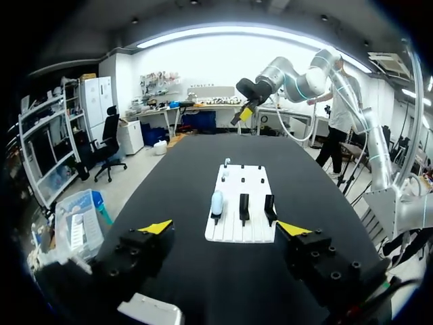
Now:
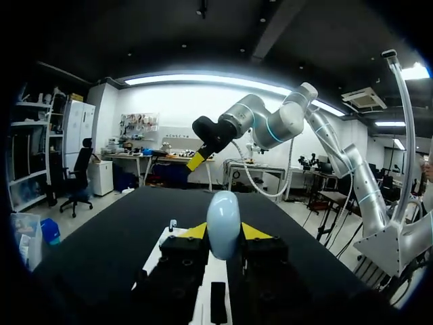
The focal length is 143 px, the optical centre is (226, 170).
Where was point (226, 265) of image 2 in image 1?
[269, 190]
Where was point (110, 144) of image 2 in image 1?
[134, 105]
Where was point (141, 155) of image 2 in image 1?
[168, 108]
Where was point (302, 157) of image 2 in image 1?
[328, 106]
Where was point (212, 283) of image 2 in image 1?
[265, 197]
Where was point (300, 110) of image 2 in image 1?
[323, 75]
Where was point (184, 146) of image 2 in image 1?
[211, 94]
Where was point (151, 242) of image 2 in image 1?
[212, 180]
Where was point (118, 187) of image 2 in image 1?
[149, 142]
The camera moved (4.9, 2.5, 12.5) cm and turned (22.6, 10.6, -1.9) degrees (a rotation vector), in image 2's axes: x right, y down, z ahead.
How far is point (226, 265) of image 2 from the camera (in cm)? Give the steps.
In image 1: (269, 190)
Lens distortion: too large to triangulate
Depth ≈ 24.3 cm
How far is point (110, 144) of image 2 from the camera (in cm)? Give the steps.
In image 1: (134, 105)
Lens distortion: too large to triangulate
Depth ≈ 254.2 cm
